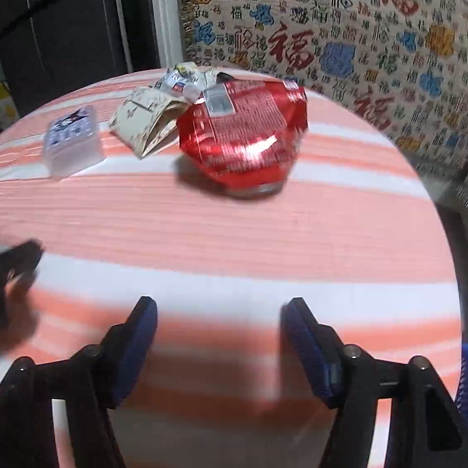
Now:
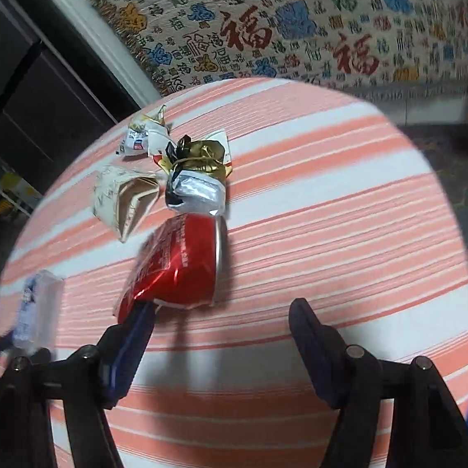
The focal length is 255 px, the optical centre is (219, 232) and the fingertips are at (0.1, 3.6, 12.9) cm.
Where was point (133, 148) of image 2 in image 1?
[171, 88]
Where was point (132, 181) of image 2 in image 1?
[181, 104]
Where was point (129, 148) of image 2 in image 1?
[167, 86]
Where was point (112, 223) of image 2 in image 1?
[137, 135]
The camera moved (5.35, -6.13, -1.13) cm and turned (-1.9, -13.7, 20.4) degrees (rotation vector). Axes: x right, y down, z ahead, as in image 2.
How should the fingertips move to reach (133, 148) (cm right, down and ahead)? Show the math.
Same point in image 1: (171, 88)
Lens distortion: too large to triangulate
Depth by eye ≈ 28.8 cm
Right of the camera ≈ -10.6 cm
Down from the camera ≈ -10.3 cm
From the fingertips = (right, down, depth) - fingertips = (-10.6, -10.3, 28.8) - (0.1, 3.6, 12.9) = (-10.7, -13.9, 15.9) cm
If I closed now, would that point be between the fingertips? no
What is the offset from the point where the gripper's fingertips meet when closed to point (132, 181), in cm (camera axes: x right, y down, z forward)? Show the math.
Same point in image 1: (181, 104)
Lens distortion: too large to triangulate
Depth by eye ≈ 21.2 cm
Right of the camera ≈ -7.6 cm
Down from the camera ≈ -4.5 cm
From the fingertips = (right, down, depth) - fingertips = (-7.6, -4.5, 21.2) - (0.1, 3.6, 12.9) = (-7.7, -8.1, 8.3) cm
If I closed now, would that point be between the fingertips? no
